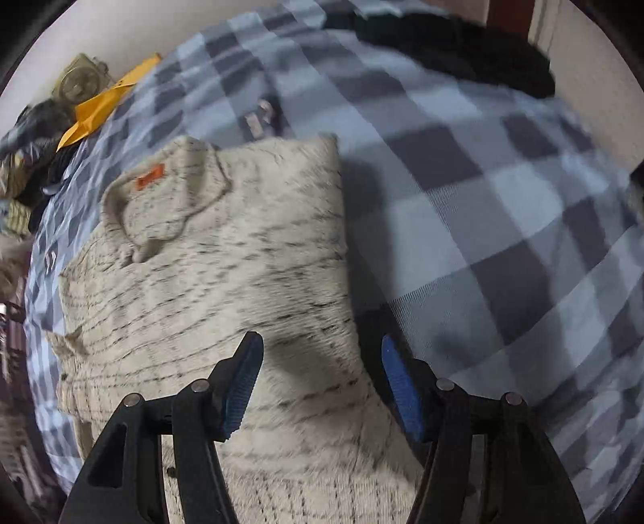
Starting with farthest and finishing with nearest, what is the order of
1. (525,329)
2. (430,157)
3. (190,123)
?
(190,123)
(430,157)
(525,329)

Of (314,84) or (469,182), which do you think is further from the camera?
(314,84)

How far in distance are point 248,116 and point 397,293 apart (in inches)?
12.20

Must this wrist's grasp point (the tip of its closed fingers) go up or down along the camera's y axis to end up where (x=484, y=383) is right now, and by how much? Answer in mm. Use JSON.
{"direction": "down", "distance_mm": 55}

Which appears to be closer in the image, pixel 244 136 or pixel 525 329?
pixel 525 329

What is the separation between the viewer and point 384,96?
261mm

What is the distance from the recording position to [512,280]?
176 millimetres

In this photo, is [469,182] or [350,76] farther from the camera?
[350,76]

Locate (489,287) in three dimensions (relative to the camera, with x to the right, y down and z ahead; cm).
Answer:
(14.6, 1.1, 18.0)

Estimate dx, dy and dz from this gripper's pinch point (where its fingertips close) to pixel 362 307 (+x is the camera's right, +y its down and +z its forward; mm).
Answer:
(31, -10, 67)

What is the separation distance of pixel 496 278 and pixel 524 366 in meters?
0.088

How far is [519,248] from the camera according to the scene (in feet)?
0.593

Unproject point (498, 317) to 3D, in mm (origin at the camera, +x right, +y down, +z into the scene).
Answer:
(153, 37, 172)

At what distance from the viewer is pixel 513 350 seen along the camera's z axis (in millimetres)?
162

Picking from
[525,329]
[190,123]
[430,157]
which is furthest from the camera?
[190,123]

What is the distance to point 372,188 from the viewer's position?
22.3 centimetres

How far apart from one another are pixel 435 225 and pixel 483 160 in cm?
11.9

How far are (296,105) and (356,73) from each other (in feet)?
0.394

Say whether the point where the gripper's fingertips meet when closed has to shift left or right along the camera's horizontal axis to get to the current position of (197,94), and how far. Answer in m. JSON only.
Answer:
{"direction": "left", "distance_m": 0.245}

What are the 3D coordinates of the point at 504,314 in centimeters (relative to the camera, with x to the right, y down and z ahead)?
(16.0, 3.4, 17.1)

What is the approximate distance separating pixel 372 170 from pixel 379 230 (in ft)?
0.227

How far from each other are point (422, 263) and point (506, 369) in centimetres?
12.5

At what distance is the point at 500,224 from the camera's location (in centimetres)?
19.1

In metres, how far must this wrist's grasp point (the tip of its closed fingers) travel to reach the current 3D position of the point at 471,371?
0.136

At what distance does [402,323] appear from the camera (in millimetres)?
187

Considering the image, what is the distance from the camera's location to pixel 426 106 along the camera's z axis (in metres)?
0.244

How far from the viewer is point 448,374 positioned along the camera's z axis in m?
0.170
